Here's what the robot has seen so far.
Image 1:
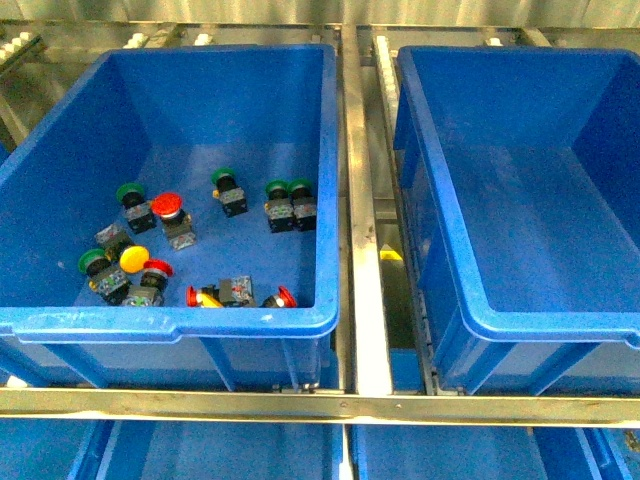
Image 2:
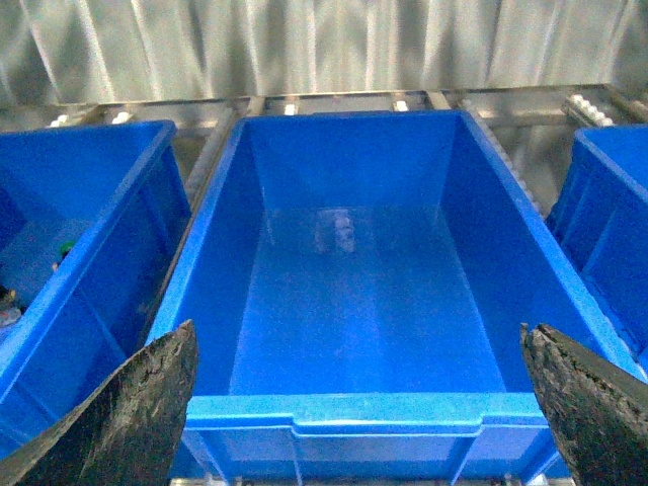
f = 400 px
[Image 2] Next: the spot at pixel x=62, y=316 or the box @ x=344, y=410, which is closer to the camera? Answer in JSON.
{"estimate": "box @ x=344, y=410"}
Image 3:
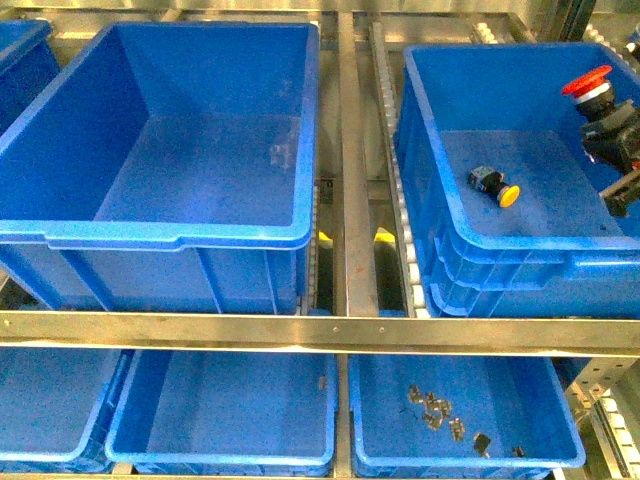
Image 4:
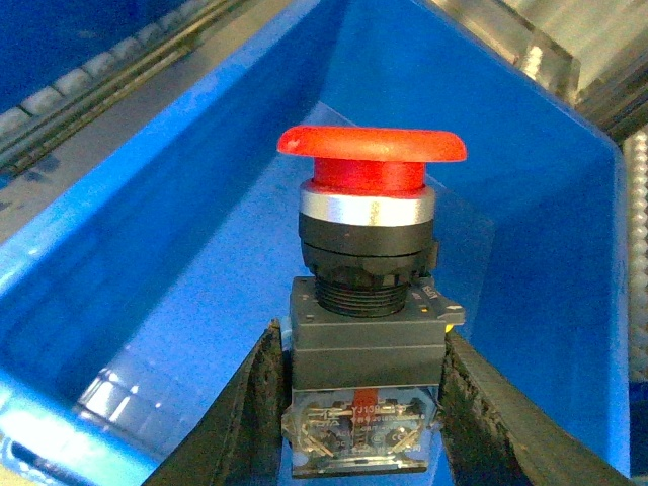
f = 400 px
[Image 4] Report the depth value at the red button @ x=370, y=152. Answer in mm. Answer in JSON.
{"estimate_mm": 72}
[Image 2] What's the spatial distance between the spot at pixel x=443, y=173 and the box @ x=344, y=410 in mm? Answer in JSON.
{"estimate_mm": 531}
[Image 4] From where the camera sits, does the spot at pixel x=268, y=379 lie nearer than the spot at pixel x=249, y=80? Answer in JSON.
{"estimate": true}
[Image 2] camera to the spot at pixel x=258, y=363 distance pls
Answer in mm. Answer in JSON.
{"estimate_mm": 487}
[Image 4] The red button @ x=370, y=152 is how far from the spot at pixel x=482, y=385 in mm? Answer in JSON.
{"estimate_mm": 47}
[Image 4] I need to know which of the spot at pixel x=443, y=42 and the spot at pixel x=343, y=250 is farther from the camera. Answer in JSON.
{"estimate": "spot at pixel x=443, y=42"}
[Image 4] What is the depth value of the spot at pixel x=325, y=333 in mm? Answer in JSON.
{"estimate_mm": 82}
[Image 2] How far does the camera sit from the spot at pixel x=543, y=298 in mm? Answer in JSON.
{"estimate_mm": 357}
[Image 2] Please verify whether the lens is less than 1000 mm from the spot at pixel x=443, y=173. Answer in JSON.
{"estimate": true}
